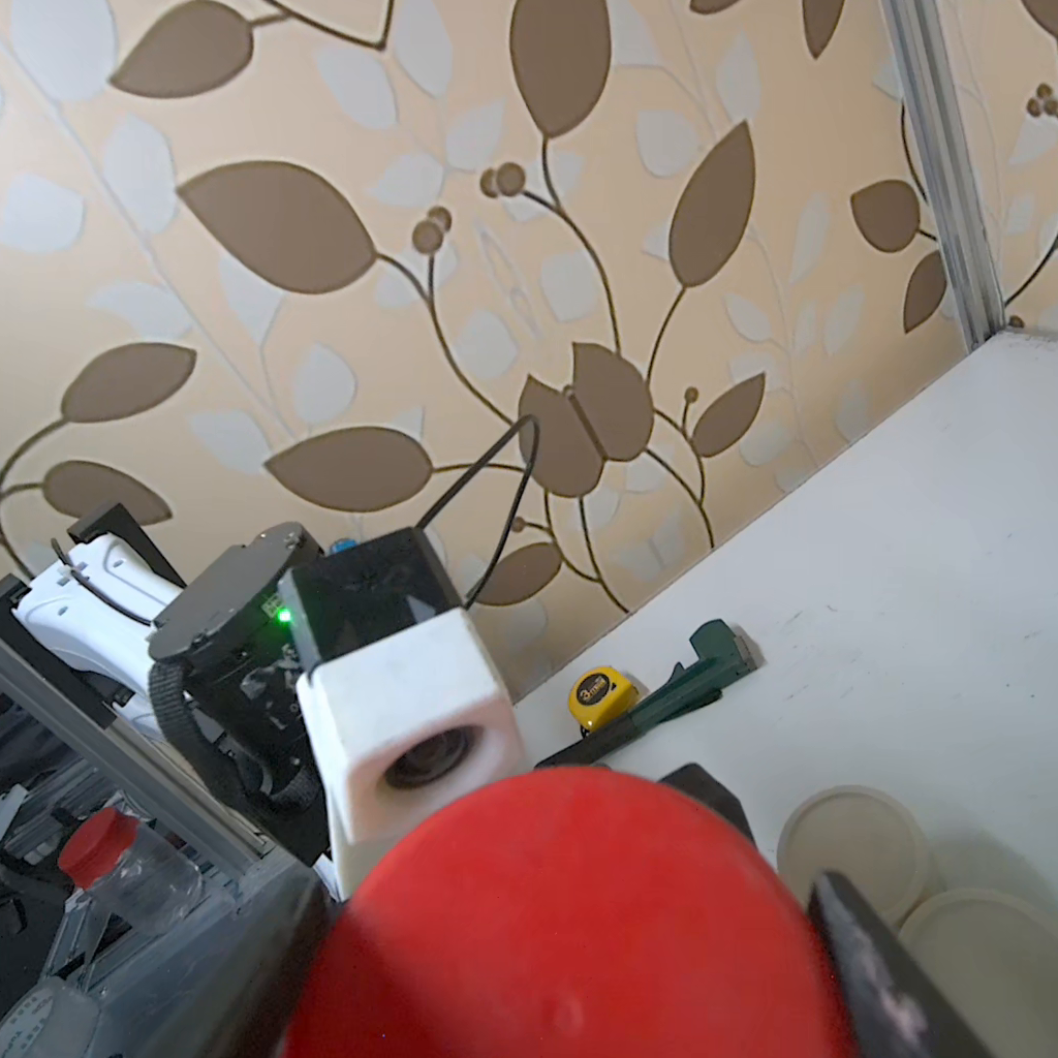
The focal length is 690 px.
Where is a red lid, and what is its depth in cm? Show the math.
Location: (573, 971)
Opposite edges: (316, 961), (828, 961)
Size in the image = 828 - 316 = 512 px
Real size ≈ 6.1 cm
Depth = focal length * real size / size in the image = 690 * 6.1 / 512 = 8.2 cm
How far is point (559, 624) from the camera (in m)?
0.813
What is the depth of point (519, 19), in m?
0.603
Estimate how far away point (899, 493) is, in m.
0.676
